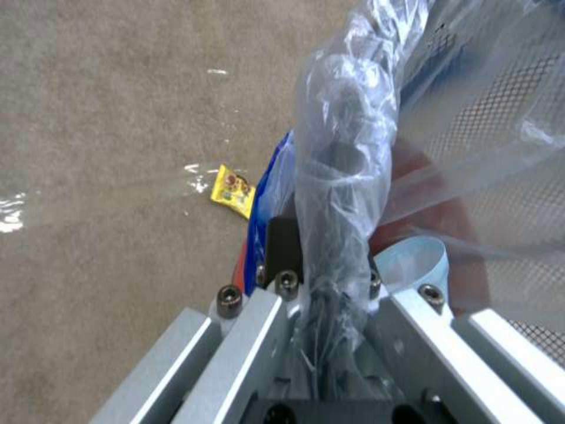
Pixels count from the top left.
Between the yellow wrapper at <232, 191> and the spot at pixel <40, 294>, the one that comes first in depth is the spot at pixel <40, 294>.
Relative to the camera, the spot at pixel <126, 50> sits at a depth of 54.2 cm.
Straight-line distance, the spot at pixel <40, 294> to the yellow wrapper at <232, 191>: 29.2 cm.
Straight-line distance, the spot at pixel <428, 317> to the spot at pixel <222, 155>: 50.2 cm.
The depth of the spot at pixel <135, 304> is 41.1 cm.
